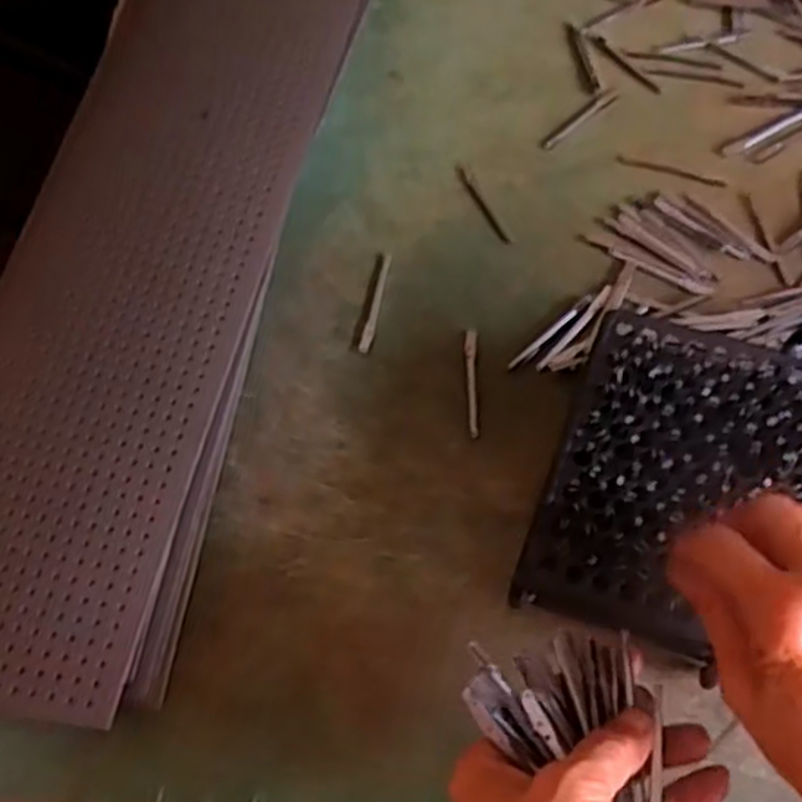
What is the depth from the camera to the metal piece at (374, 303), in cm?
53.6
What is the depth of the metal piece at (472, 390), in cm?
51.3
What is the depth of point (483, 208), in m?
0.563
